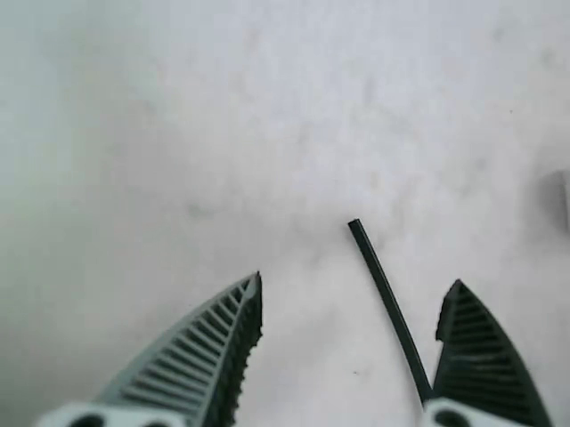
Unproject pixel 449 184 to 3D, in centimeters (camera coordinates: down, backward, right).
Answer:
(-1.1, -15.4, 6.2)

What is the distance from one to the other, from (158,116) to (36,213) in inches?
2.48

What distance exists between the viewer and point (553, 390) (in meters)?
0.14

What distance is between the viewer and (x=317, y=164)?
15.7cm

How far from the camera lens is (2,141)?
167 millimetres

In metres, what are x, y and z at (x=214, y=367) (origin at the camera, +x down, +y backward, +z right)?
(0.035, -0.090, -0.016)

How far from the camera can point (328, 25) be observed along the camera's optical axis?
0.529 feet

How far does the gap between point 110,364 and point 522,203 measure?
16.8 centimetres

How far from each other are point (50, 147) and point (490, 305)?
7.22 inches

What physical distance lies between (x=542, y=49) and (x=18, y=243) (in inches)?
8.70

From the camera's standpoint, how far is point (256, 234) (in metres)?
0.16

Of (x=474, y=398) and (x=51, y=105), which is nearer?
(x=474, y=398)

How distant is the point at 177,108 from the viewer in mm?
163

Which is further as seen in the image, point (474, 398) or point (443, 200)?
point (443, 200)

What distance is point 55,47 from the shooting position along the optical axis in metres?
0.17

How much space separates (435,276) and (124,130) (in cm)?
13.5

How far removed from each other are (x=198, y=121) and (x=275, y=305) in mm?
79

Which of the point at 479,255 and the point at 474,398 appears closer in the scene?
the point at 474,398

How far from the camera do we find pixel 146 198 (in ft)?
0.53

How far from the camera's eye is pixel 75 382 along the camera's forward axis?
155 mm

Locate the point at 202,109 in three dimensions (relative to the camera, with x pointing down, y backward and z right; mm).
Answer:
(-41, -162, -33)
